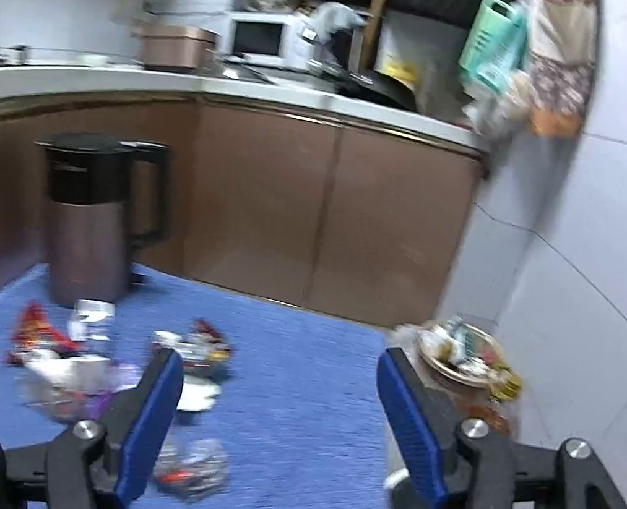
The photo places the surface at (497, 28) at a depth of 81.8 cm.
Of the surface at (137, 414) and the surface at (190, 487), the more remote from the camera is the surface at (190, 487).
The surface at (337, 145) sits 110.7 cm from the camera.
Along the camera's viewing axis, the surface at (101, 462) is 6.3 cm out.
